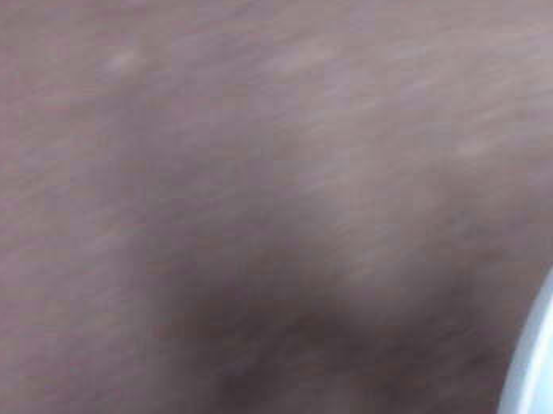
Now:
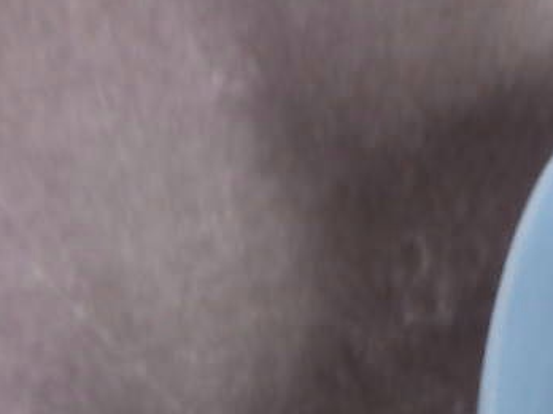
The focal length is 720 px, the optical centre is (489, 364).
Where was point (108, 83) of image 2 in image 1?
[29, 233]
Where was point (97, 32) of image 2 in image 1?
[21, 203]
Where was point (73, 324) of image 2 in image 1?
[7, 381]
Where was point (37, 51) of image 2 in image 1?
out of view
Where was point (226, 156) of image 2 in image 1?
[111, 273]
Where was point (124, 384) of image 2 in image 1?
out of view
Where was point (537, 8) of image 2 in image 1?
[306, 184]
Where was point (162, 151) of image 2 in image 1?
[67, 272]
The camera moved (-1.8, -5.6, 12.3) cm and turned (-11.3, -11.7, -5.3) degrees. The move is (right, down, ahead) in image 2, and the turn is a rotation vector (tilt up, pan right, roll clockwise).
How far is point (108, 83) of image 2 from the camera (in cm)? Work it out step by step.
Same point in image 1: (29, 233)
Lens distortion: small
Corrected for the turn = (29, 233) rotated by (11.3, 11.7, 5.3) degrees = (214, 65)
Parallax in x = 214 − 108 = 106 px
Pixels from centre = 214 − 489 = -275 px
Depth = (focal length × move right − pixels from centre × move ahead) ÷ parallax = (720 × (-1.8) − (-275) × 12.3) ÷ 106 = (-1296 − (-3382.5)) ÷ 106 = 2086.5 ÷ 106 = 19.7 cm
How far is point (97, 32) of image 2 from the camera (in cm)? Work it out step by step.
Same point in image 1: (21, 203)
Lens distortion: small
Corrected for the turn = (21, 203) rotated by (11.3, 11.7, 5.3) degrees = (207, 35)
Parallax in x = 207 − 97 = 110 px
Pixels from centre = 207 − 489 = -282 px
Depth = (focal length × move right − pixels from centre × move ahead) ÷ parallax = (720 × (-1.8) − (-282) × 12.3) ÷ 110 = (-1296 − (-3468.6)) ÷ 110 = 2172.6 ÷ 110 = 19.8 cm
